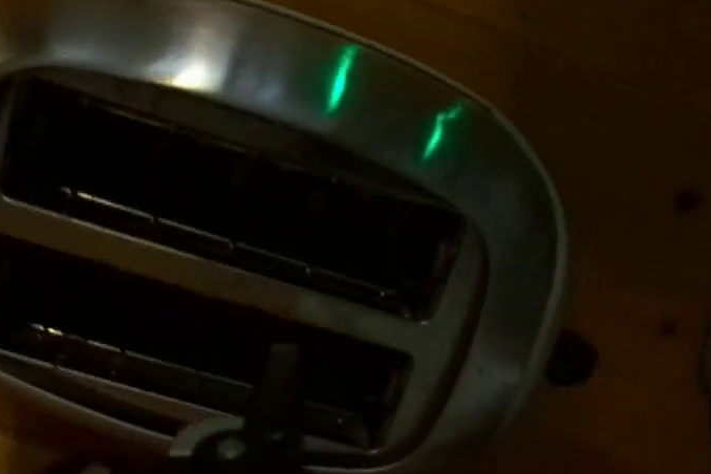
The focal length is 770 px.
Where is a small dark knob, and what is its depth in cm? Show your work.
Pixel: (572, 360)
Edge pixels: (563, 386), (582, 335)
Size in pixels = √((582 − 563)² + (386 − 335)²) = 54 px
Physical size ≈ 2.1 cm
Distance from the camera = focal length × physical size / size in pixels = 770 × 2.1 / 54 = 29.9 cm
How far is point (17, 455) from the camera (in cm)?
44.8
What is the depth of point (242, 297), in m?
0.251
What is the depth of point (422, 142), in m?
0.233
